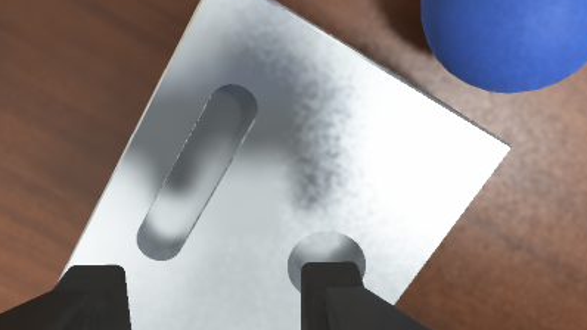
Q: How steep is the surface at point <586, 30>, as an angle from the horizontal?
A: 25 degrees
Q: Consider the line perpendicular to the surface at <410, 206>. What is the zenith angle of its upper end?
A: 0 degrees
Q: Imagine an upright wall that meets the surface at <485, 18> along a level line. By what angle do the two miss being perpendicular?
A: 37 degrees
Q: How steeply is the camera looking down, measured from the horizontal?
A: 72 degrees
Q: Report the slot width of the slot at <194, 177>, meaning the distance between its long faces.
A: 10 mm
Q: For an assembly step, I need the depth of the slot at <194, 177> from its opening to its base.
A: 6 mm
